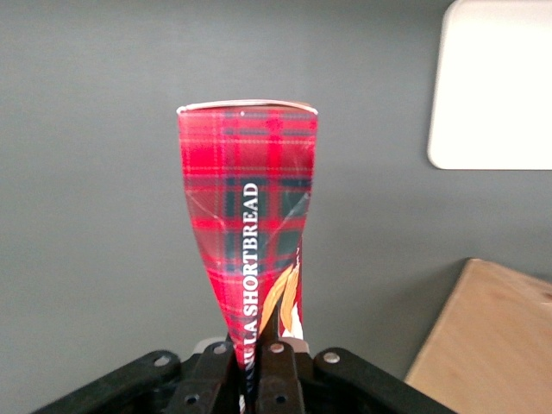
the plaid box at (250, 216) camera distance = 10.5 cm
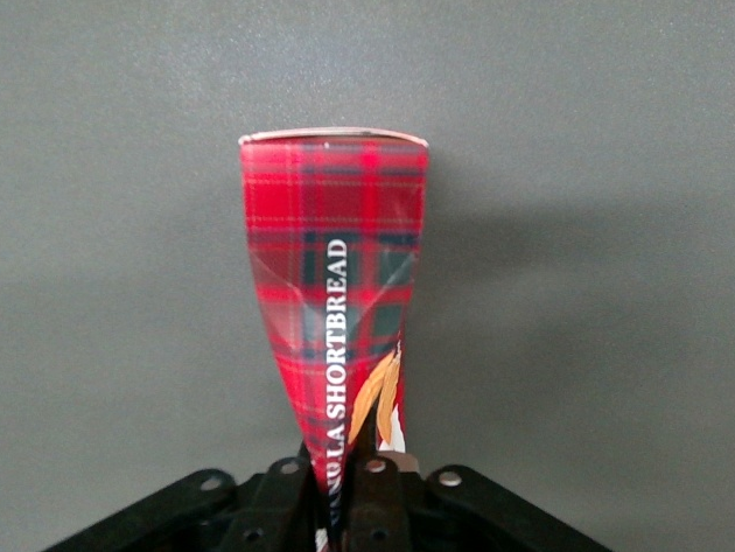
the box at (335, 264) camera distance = 10.7 cm
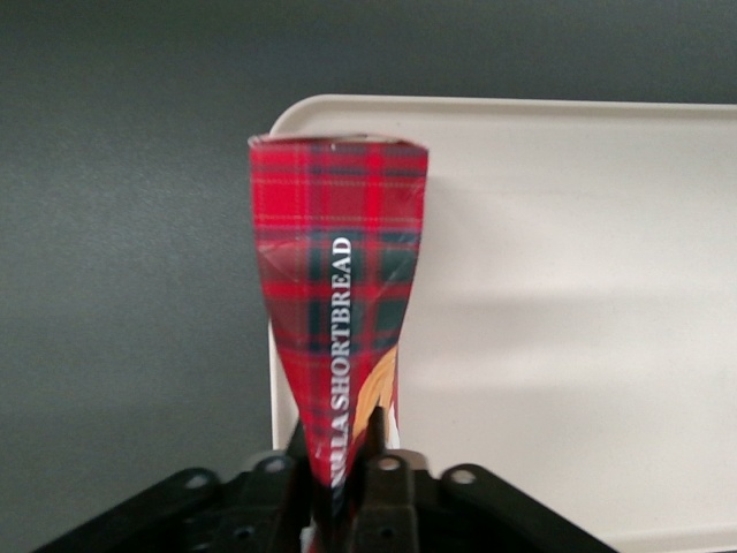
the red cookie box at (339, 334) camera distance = 11.2 cm
